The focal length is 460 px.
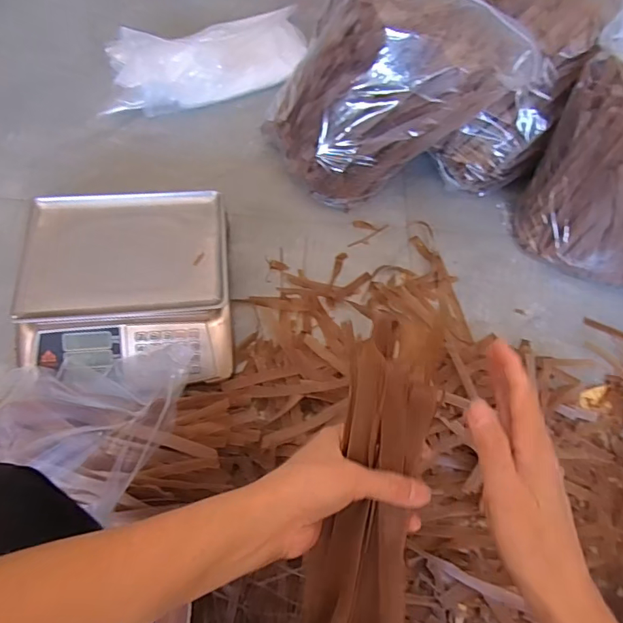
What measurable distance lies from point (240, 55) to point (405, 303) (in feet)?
2.219

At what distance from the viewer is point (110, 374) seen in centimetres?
64.4

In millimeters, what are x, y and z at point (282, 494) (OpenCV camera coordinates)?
(-19, 118, 301)

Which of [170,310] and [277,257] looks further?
[277,257]

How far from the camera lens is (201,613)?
23.85 inches

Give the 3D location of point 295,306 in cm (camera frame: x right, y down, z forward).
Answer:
(-2.9, -0.9, 83.3)

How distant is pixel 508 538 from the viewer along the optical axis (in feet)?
0.884

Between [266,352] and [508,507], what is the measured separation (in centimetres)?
55.5

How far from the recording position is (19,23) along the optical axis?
3.730 ft

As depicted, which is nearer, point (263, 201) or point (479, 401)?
point (479, 401)

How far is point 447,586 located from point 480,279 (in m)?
0.525

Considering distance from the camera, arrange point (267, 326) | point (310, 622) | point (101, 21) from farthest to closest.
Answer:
point (101, 21)
point (267, 326)
point (310, 622)

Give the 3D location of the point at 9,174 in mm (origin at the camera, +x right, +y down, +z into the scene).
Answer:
(-592, -268, 883)

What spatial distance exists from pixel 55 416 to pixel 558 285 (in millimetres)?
886

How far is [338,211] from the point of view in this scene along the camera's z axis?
945 mm

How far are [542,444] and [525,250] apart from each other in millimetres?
727

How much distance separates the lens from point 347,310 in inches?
33.29

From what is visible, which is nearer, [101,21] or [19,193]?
[19,193]

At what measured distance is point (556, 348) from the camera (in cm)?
84.7

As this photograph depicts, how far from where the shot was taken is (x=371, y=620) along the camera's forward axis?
0.334 meters

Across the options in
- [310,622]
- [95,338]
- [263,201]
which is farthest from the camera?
[263,201]

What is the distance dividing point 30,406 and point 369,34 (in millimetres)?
745

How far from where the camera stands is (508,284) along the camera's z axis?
0.904m
